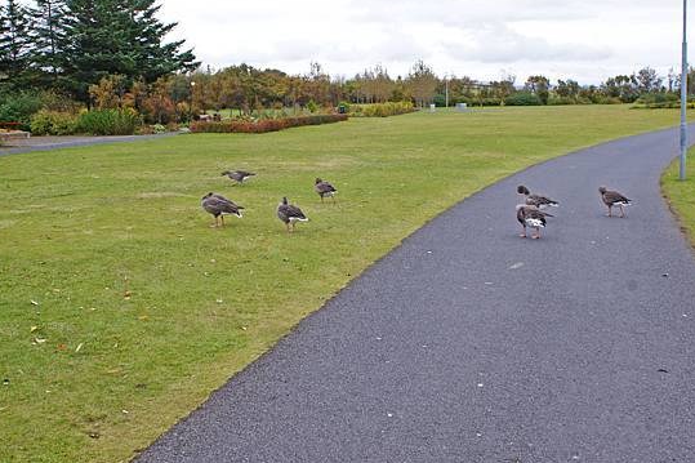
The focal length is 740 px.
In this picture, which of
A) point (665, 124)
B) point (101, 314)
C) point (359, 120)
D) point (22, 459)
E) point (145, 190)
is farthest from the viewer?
point (359, 120)

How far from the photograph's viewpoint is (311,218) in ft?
44.3

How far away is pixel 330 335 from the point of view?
6.88 metres

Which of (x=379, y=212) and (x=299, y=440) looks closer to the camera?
(x=299, y=440)

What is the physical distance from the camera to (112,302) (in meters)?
7.92

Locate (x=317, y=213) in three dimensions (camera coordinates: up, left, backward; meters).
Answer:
(0.35, 0.57, -14.12)

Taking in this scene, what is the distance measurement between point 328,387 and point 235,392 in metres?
0.70

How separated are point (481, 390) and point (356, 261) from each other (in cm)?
474

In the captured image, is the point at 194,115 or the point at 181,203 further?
the point at 194,115

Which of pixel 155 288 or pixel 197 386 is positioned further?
pixel 155 288

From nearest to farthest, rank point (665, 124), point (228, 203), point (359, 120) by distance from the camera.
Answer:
point (228, 203) → point (665, 124) → point (359, 120)

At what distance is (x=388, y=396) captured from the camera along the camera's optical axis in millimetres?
5445

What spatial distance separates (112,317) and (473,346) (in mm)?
3587

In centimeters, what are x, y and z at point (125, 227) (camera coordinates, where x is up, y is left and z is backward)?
(7, 375, -1241)

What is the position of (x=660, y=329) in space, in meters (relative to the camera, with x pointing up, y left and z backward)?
(-0.94, -3.00, -7.10)

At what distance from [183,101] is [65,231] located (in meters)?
47.9

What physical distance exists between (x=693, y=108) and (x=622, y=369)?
77.9m

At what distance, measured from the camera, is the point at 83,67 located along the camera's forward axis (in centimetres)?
5273

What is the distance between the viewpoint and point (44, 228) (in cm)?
1225

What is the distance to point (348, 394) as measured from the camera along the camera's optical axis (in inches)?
216

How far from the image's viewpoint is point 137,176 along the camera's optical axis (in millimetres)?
20787

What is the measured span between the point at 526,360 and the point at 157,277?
4.77 meters

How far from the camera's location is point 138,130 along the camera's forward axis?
43057 mm
